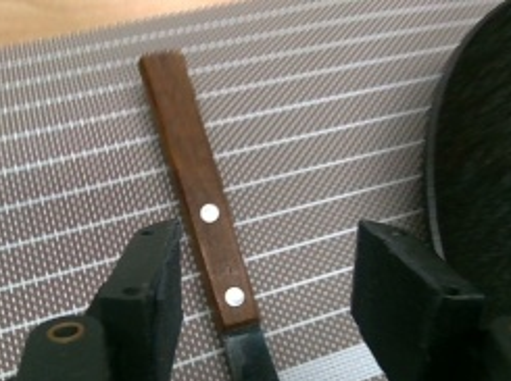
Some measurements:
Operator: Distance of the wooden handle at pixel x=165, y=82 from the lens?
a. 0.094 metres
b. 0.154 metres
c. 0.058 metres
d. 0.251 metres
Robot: b
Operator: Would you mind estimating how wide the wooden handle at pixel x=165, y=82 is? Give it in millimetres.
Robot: 14 millimetres
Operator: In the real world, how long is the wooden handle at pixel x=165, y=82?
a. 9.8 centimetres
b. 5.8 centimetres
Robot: a
